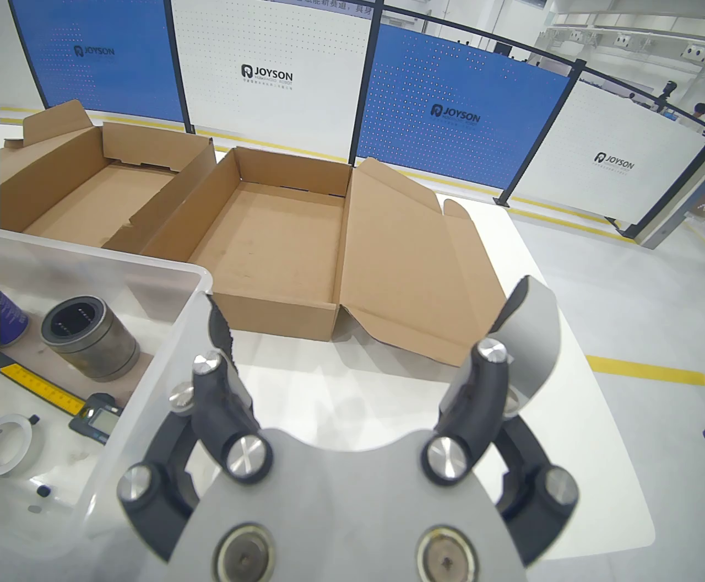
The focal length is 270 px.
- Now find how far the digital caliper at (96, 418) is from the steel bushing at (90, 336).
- 0.07 meters
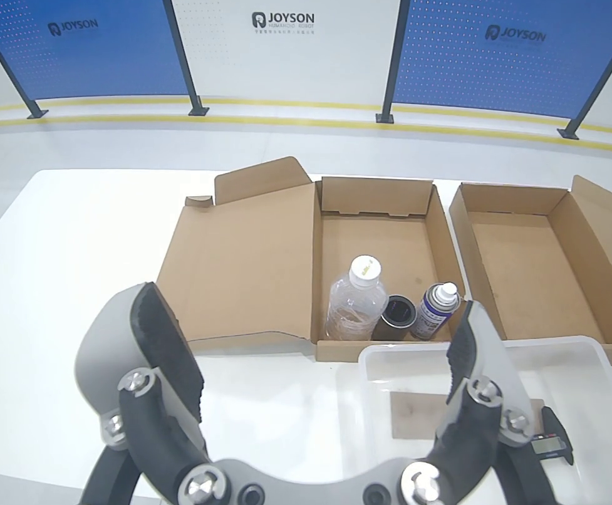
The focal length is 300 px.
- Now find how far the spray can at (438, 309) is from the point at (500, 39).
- 2.40 meters
